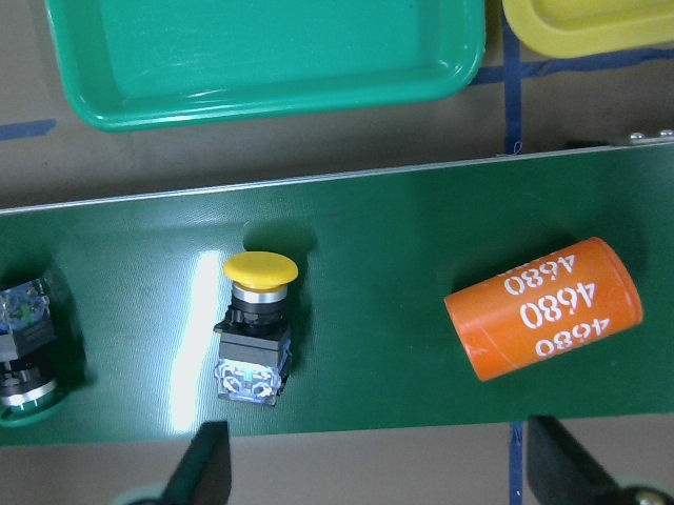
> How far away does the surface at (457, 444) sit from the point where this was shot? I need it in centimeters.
36.9 cm
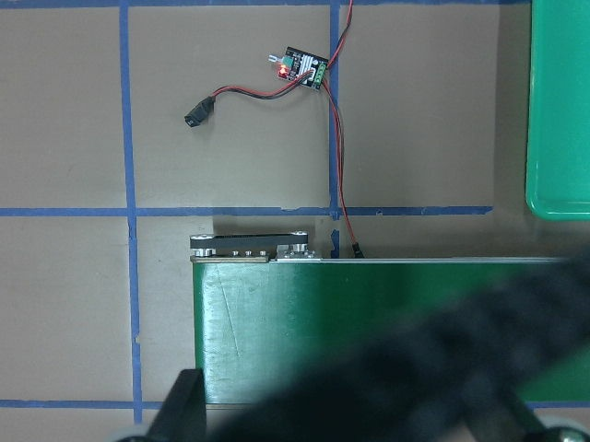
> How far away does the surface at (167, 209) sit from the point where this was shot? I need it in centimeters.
50.7 cm
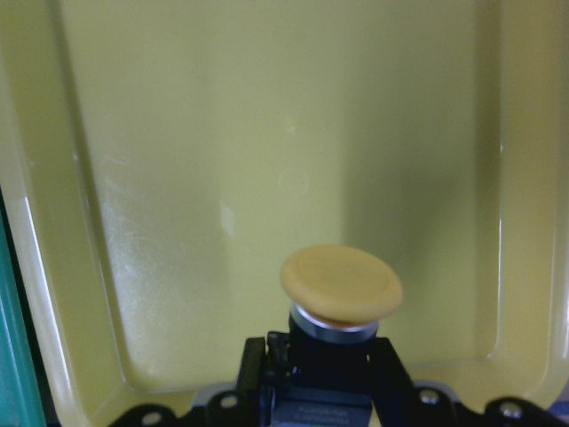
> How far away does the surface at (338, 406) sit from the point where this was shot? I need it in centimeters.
13.3 cm
